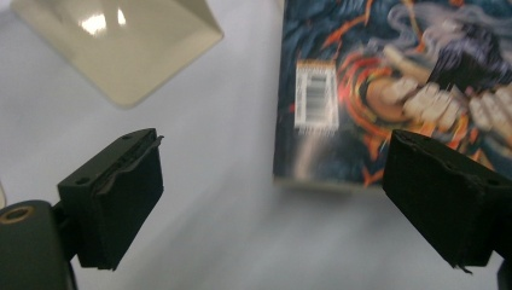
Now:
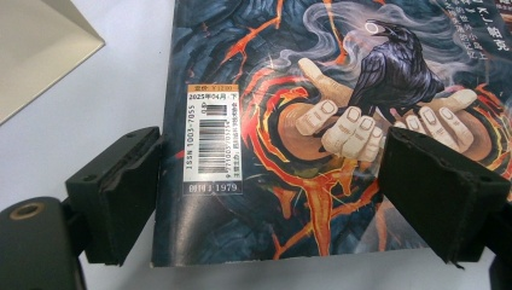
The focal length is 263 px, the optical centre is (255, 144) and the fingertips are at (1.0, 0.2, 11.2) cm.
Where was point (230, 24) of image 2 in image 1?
[327, 20]
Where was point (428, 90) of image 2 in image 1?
[504, 76]
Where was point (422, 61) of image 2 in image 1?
[498, 53]
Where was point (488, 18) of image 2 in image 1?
out of view
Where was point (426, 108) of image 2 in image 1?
[503, 89]
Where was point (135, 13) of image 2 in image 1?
[246, 16]
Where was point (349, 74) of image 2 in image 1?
[427, 60]
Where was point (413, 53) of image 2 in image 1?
[490, 47]
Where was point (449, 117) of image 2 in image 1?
out of view
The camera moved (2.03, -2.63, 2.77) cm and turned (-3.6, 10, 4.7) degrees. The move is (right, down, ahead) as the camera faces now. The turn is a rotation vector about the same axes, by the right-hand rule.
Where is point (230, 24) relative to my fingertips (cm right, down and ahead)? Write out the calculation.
Match in image 1: (327, 20)
Lens distortion: small
Without the rotation = (327, 20) rotated by (3.6, -10, -4.7) degrees = (270, -1)
Parallax in x = 270 − 230 = 40 px
Pixels from centre = 270 − 255 = 15 px
Depth = (focal length × move right − pixels from centre × move ahead) ÷ parallax = (263 × 2.03 − 15 × 2.77) ÷ 40 = (533.89 − 41.55) ÷ 40 = 492.34 ÷ 40 = 12.3 cm
Right of the camera = (x − centre x) × depth ÷ focal length = (230 − 255) × 12.3 ÷ 263 = -1.2 cm
Down from the camera = (y − centre y) × depth ÷ focal length = (24 − 144) × 12.3 ÷ 263 = -5.6 cm
Offset = (right, down, depth) − fingertips = (-1.2, -5.6, 12.3) − (1.0, 0.2, 11.2) = (-2.2, -5.8, 1.1) cm
If I closed now, would that point be between the fingertips? no
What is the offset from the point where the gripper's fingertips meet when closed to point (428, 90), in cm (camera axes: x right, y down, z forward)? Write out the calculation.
Match in image 1: (504, 76)
Lens distortion: small
Without the rotation = (504, 76) rotated by (3.6, -10, -4.7) degrees = (426, 52)
Parallax in y = 52 − 90 = -38 px
Pixels from centre = 52 − 144 = -92 px
Depth = (focal length × move down − pixels from centre × move ahead) ÷ parallax = (263 × (-2.63) − (-92) × 2.77) ÷ (-38) = (-691.69 − (-254.84)) ÷ (-38) = -436.85 ÷ (-38) = 11.5 cm
Right of the camera = (x − centre x) × depth ÷ focal length = (428 − 255) × 11.5 ÷ 263 = 7.6 cm
Down from the camera = (y − centre y) × depth ÷ focal length = (90 − 144) × 11.5 ÷ 263 = -2.4 cm
Offset = (right, down, depth) − fingertips = (7.6, -2.4, 11.5) − (1.0, 0.2, 11.2) = (6.6, -2.6, 0.3) cm
If I closed now, would that point be between the fingertips? no
